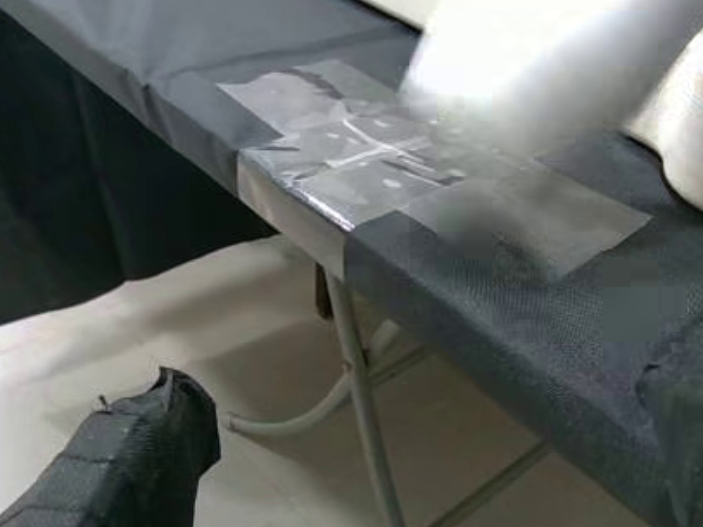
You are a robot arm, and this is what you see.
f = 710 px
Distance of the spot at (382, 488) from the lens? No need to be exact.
The camera is 68 centimeters from the spot at (382, 488).
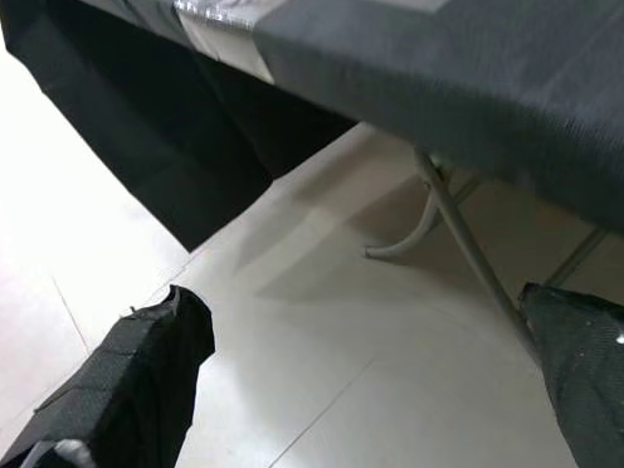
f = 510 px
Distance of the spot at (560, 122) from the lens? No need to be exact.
The camera is 8 centimeters from the spot at (560, 122).
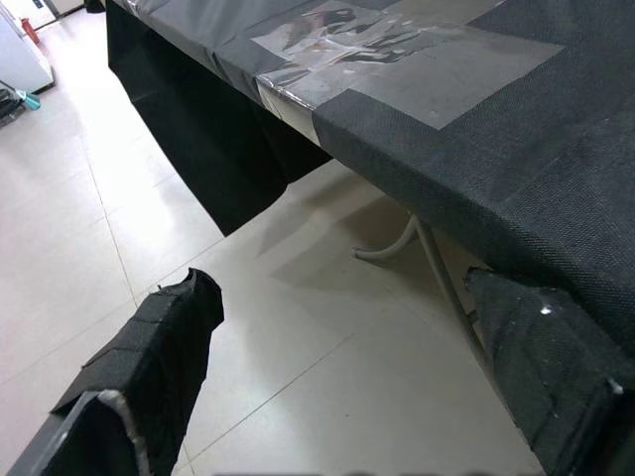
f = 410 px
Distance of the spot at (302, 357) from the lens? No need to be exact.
The camera is 87 centimeters from the spot at (302, 357).
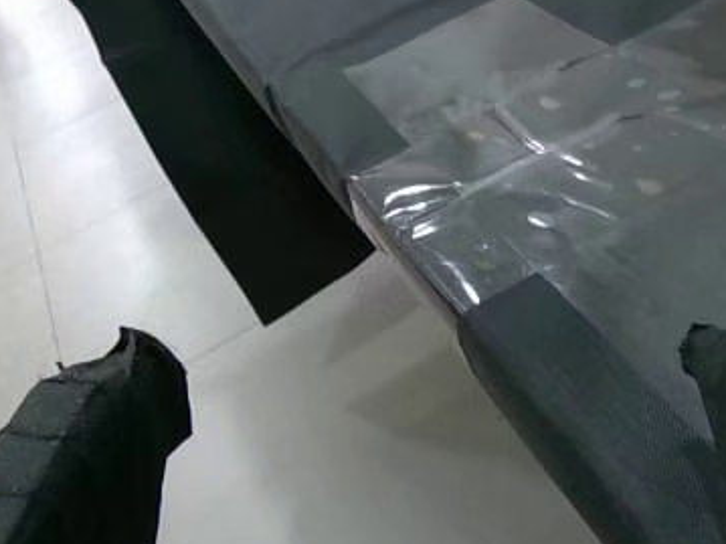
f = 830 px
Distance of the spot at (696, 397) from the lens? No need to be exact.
The camera is 12 centimeters from the spot at (696, 397).
